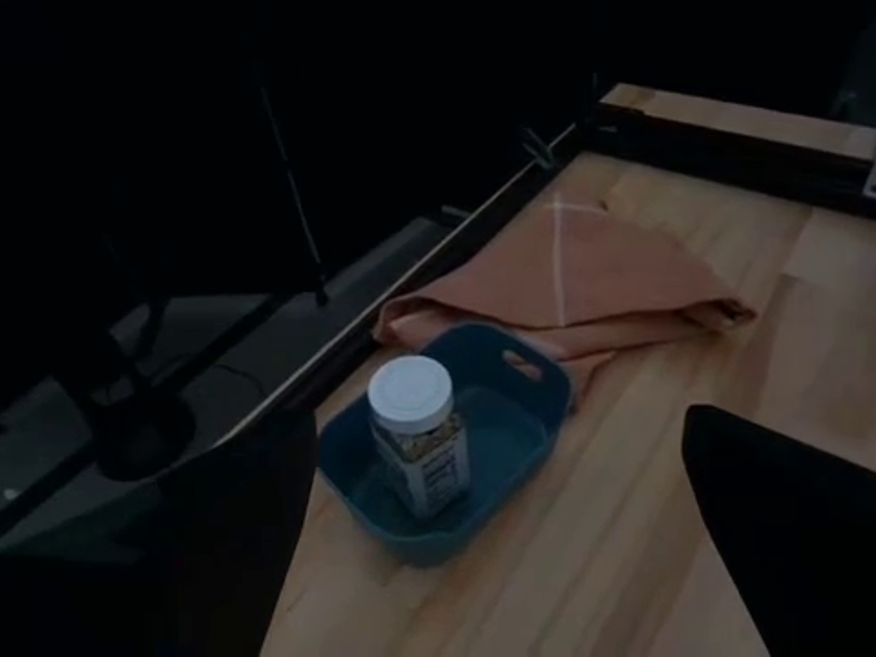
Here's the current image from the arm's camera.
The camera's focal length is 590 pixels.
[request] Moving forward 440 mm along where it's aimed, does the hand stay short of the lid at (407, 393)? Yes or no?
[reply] no
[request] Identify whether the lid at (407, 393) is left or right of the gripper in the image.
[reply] left
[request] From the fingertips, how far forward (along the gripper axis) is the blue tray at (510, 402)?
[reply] roughly 289 mm
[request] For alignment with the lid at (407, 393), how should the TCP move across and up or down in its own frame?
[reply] left 33 mm, down 80 mm
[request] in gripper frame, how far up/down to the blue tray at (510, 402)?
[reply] down 137 mm
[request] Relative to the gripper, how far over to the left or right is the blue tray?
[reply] right 31 mm
